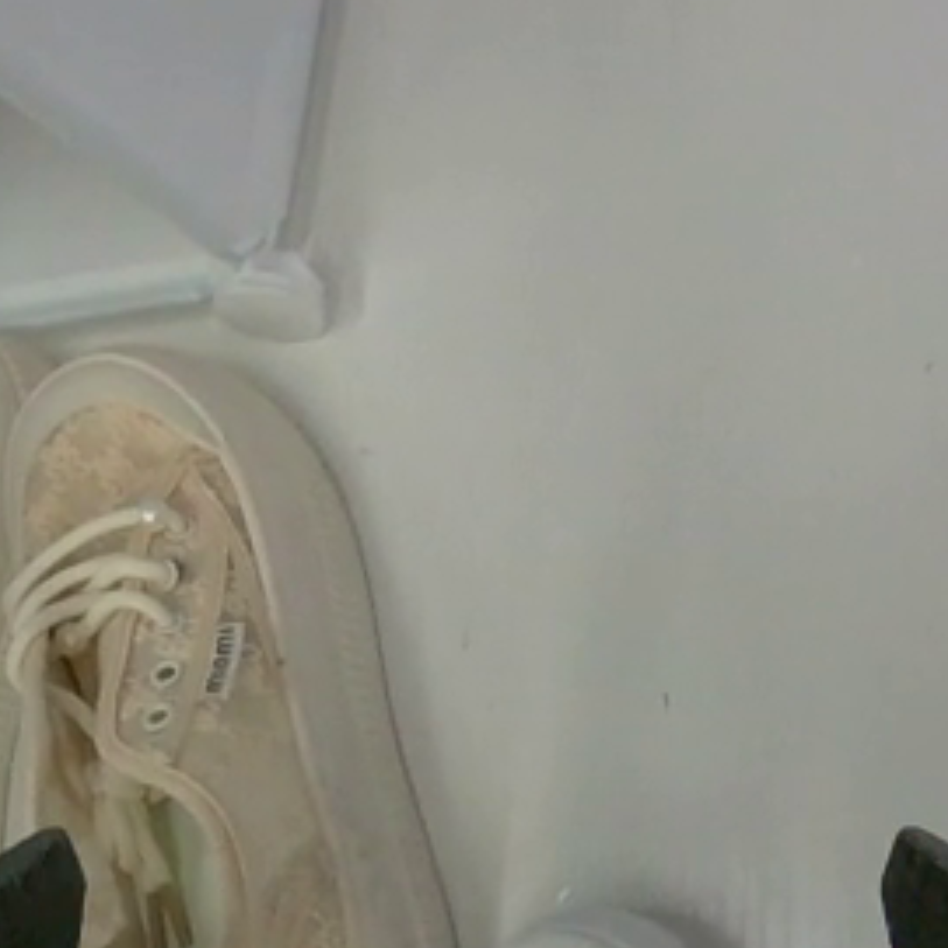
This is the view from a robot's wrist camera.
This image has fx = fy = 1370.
Question: Should a centred tool travel away from or towards the left side of the frame to grab the beige sneakers?
Answer: Towards

Question: Suppose someone exchanges the positions of the beige sneakers and the cabinet corner connector; where would the beige sneakers sit relative to the cabinet corner connector in the photo, right or left?
Answer: Right

Question: The cabinet corner connector sits toward which compass direction, west or east, if this photo was taken with the camera level and looking north?
Answer: West

